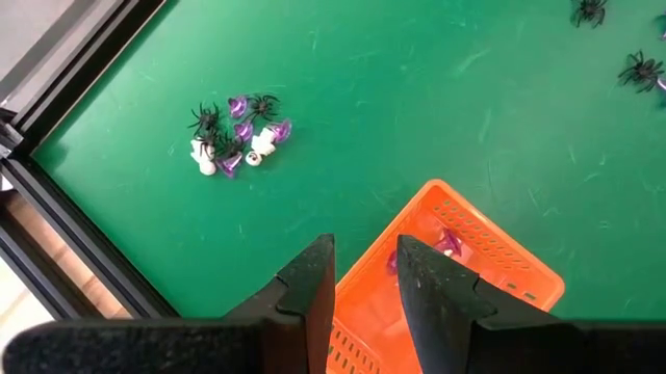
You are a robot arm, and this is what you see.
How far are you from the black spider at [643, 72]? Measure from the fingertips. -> approx 31.8 cm
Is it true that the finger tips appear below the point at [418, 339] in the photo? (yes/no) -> No.
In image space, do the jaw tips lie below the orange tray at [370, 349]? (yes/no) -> No.
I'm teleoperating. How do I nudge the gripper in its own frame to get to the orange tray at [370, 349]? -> Go 1.9 cm right, 16.6 cm down and 12.1 cm forward.
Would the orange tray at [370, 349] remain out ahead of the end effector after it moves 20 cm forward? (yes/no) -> no
